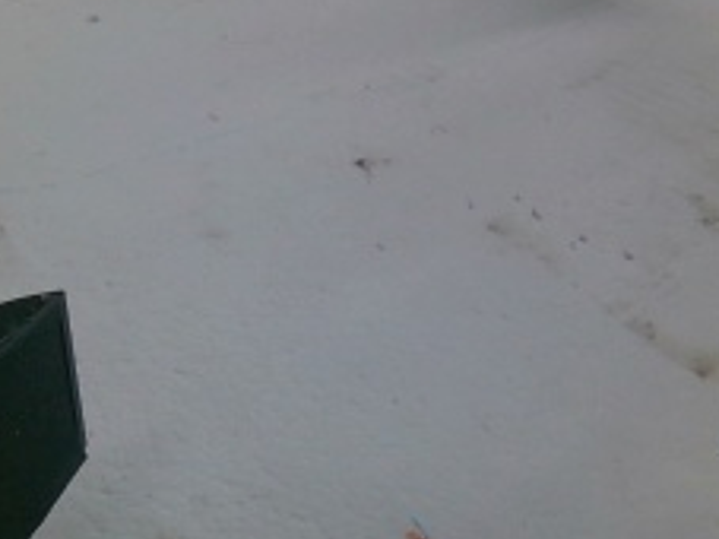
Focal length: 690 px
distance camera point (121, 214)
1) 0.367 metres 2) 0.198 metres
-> 2
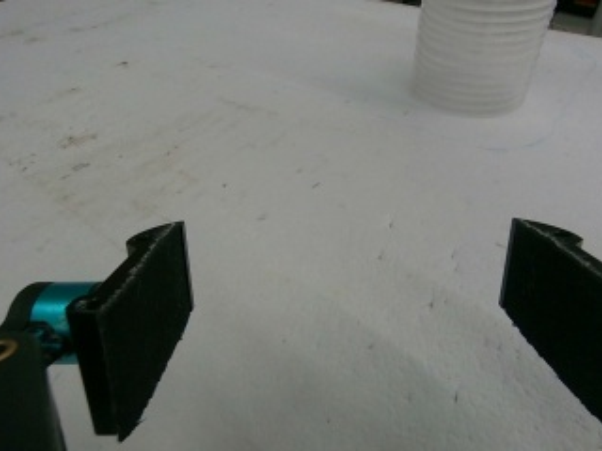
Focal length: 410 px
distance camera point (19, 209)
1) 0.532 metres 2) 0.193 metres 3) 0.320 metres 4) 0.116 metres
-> 2
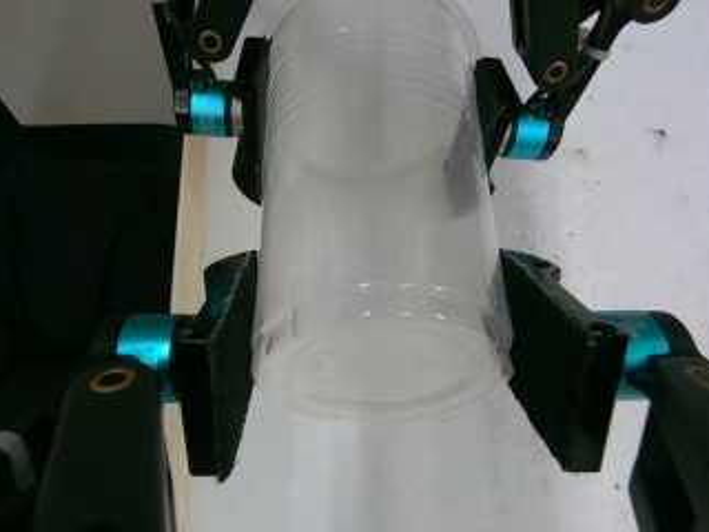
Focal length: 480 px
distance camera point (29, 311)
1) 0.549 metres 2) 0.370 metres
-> 2
